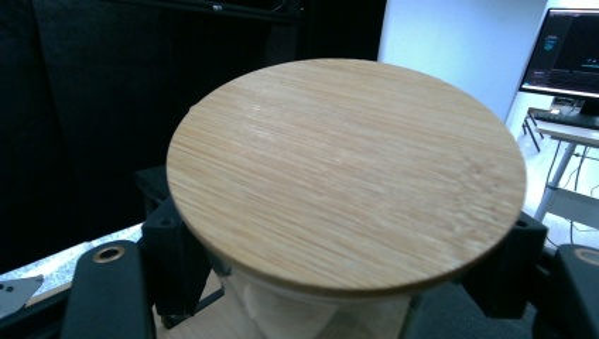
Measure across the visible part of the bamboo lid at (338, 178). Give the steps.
Real size ≈ 7.5 cm
Edges: (168, 178), (524, 178)
Apparent size = 524 - 168 = 356 px
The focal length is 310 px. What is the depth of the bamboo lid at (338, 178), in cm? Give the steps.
Distance = focal length · real size / apparent size = 310 · 7.5 / 356 = 6.5 cm
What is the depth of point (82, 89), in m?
0.998
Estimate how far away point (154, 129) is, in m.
1.207
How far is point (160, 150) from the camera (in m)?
1.254
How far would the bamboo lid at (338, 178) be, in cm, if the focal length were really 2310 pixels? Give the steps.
Distance = focal length · real size / apparent size = 2310 · 7.5 / 356 = 48.7 cm
